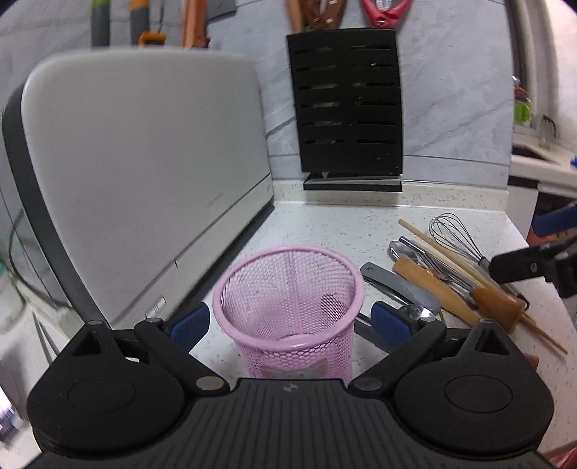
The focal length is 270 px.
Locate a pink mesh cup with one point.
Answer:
(289, 299)

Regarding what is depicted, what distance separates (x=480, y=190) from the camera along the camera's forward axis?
37.1 centimetres

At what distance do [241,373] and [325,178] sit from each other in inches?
13.46

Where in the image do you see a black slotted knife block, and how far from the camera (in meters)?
(348, 104), 0.341 meters

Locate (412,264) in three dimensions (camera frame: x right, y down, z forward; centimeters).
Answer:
(13.8, 2.6, 27.8)

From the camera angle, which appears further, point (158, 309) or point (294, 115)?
point (294, 115)

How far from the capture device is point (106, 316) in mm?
172

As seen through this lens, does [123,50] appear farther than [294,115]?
No

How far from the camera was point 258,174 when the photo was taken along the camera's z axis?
421 millimetres

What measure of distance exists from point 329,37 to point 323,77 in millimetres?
64

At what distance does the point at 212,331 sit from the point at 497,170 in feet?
1.623

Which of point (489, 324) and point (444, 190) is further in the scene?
point (444, 190)

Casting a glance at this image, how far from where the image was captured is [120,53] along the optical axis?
0.480 feet

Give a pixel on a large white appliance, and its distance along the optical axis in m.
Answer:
(145,172), 0.202 m

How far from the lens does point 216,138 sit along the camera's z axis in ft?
0.989

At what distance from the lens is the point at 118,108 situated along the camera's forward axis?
0.525 ft

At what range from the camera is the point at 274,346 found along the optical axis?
0.391 ft

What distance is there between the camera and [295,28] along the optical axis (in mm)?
312

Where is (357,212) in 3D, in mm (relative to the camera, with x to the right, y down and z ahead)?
(113, -47, 433)

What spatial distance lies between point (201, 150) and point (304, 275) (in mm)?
184
